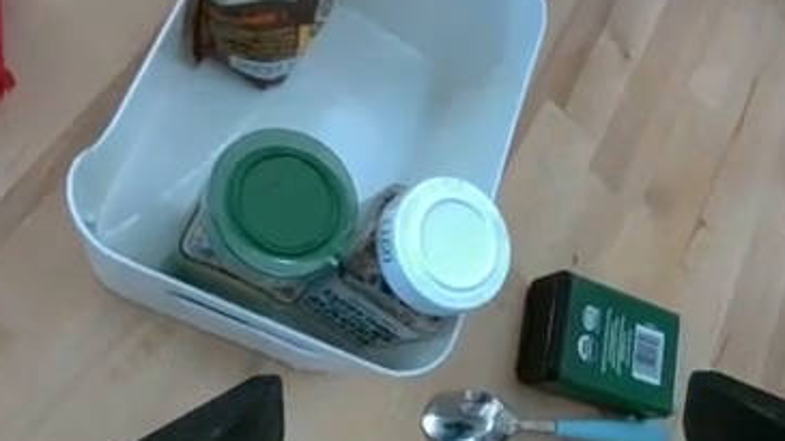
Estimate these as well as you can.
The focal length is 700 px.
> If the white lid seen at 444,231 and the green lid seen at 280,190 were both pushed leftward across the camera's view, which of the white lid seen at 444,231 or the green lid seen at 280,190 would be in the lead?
the green lid
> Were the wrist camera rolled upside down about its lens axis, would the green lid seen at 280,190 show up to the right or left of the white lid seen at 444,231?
right
